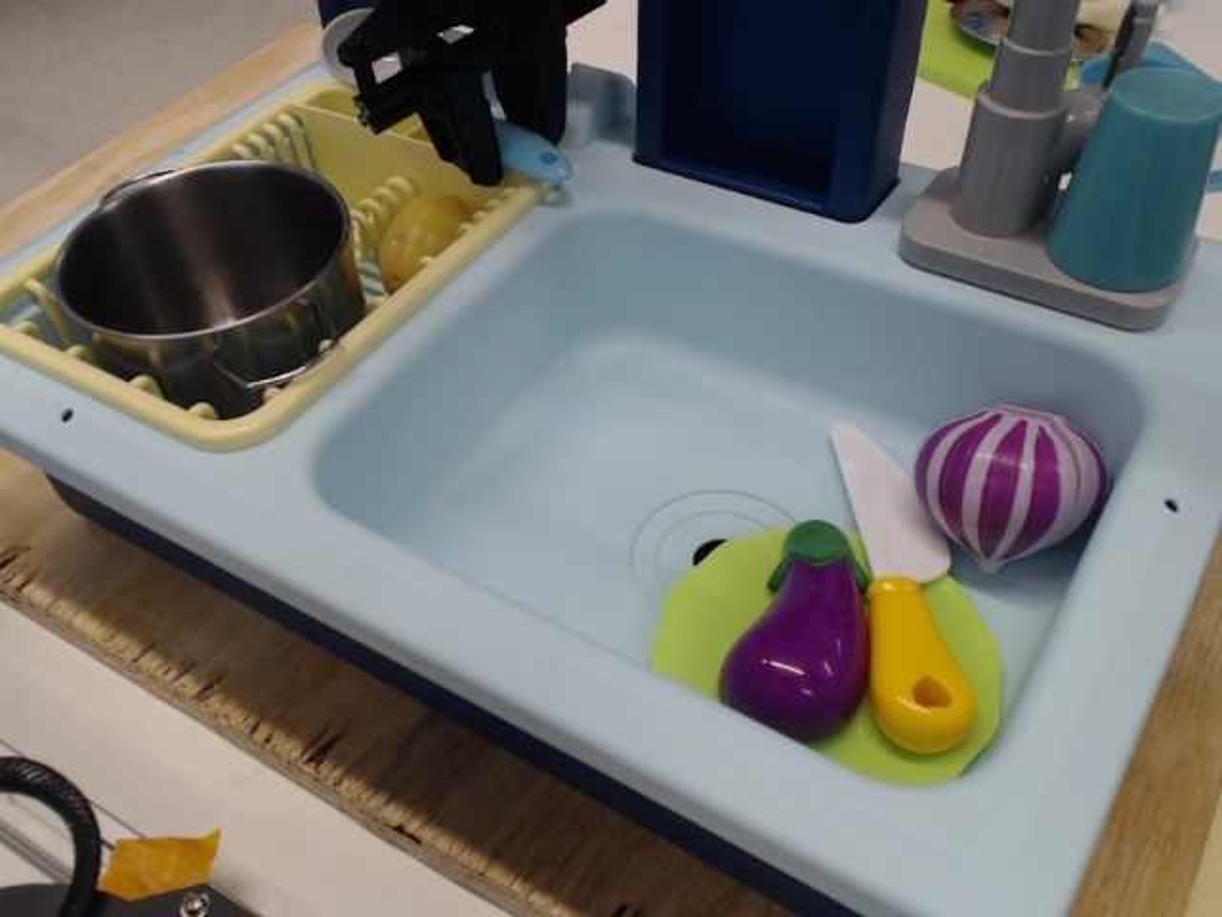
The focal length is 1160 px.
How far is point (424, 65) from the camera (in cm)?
37.9
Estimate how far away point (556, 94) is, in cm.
41.4
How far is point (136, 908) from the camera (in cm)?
25.5
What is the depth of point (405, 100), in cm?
38.1
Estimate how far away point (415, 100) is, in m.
0.383
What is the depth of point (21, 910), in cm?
25.4
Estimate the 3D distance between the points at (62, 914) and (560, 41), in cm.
30.2
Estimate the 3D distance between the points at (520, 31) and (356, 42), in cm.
6.2
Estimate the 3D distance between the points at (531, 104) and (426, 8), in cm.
5.9
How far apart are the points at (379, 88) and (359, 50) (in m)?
0.016
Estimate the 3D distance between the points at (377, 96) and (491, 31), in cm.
5.0
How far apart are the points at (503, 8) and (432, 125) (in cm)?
5.5
